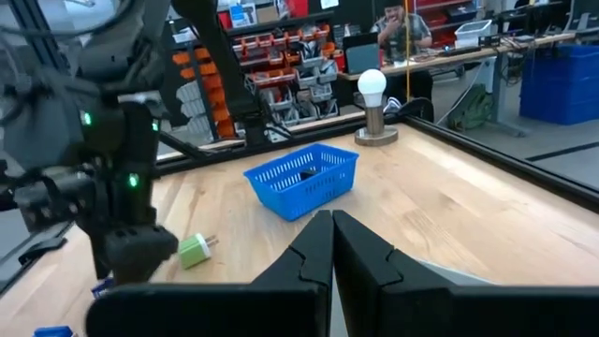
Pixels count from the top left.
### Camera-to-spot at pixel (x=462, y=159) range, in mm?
514 mm

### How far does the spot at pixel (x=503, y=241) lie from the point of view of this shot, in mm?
325 mm

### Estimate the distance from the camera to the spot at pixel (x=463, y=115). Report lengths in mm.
2685 mm

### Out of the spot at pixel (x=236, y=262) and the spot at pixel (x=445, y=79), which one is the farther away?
the spot at pixel (x=445, y=79)

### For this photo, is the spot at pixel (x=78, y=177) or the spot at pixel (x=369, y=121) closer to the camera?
the spot at pixel (x=78, y=177)

